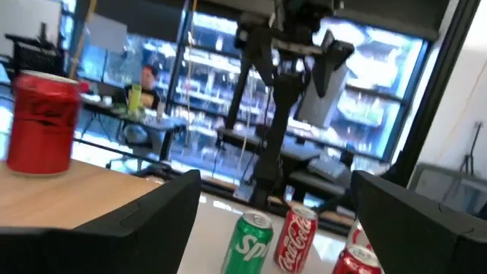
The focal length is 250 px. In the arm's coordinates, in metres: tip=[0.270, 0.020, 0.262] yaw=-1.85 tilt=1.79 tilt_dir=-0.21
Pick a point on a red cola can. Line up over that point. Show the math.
Red cola can: pixel (48, 99)
Where the gripper would land: below the picture
Offset right in the picture ≈ -0.238 m
Offset up in the picture ≈ 0.172 m
Picture right, in the arm's axes = (cos(yaw), sin(yaw)) = (cos(-1.85), sin(-1.85)) = (-0.276, -0.961)
Picture up, in the arm's axes = (-sin(yaw), cos(yaw)) = (0.961, -0.276)
Move = offset right × picture right + offset up × picture up = -0.238 × (-0.276, -0.961) + 0.172 × (0.961, -0.276) = (0.231, 0.181) m
Goal = tip + move = (0.270, 0.020) + (0.231, 0.181) = (0.501, 0.201) m
Distance to move = √(0.231² + 0.181²) = 0.293 m
Lined up before the move (within 0.02 m)? 0.293 ≥ 0.02, so no
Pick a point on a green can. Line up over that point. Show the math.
Green can: pixel (253, 235)
Where the gripper would land: below the picture
Offset right in the picture ≈ 0.046 m
Offset up in the picture ≈ 0.253 m
Picture right, in the arm's axes = (cos(yaw), sin(yaw)) = (cos(-1.85), sin(-1.85)) = (-0.276, -0.961)
Picture up, in the arm's axes = (-sin(yaw), cos(yaw)) = (0.961, -0.276)
Move = offset right × picture right + offset up × picture up = 0.046 × (-0.276, -0.961) + 0.253 × (0.961, -0.276) = (0.230, -0.114) m
Goal = tip + move = (0.270, 0.020) + (0.230, -0.114) = (0.500, -0.094) m
Distance to move = √(0.230² + (-0.114)²) = 0.257 m
Lined up before the move (within 0.02 m)? 0.257 ≥ 0.02, so no
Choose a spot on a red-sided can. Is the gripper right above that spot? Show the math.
Red-sided can: pixel (294, 242)
Where the gripper would land: below the picture
Offset right in the picture ≈ 0.141 m
Offset up in the picture ≈ 0.338 m
Picture right, in the arm's axes = (cos(yaw), sin(yaw)) = (cos(-1.85), sin(-1.85)) = (-0.276, -0.961)
Picture up, in the arm's axes = (-sin(yaw), cos(yaw)) = (0.961, -0.276)
Move = offset right × picture right + offset up × picture up = 0.141 × (-0.276, -0.961) + 0.338 × (0.961, -0.276) = (0.286, -0.229) m
Goal = tip + move = (0.270, 0.020) + (0.286, -0.229) = (0.556, -0.209) m
Distance to move = √(0.286² + (-0.229)²) = 0.366 m
Lined up (within 0.02 m)? 0.366 ≥ 0.02, so no
